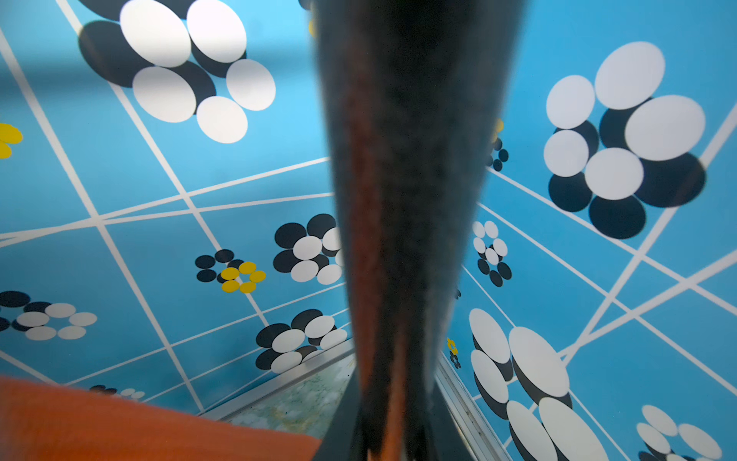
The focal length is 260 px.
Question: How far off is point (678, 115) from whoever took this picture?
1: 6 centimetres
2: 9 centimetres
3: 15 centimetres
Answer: 3

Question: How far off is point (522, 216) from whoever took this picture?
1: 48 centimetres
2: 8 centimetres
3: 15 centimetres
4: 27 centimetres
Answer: 4

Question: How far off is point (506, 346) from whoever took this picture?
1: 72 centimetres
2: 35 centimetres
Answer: 2

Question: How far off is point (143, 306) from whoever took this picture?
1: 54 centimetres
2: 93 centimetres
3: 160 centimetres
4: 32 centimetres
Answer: 4

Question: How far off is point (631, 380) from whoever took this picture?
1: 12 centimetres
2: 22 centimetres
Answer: 2

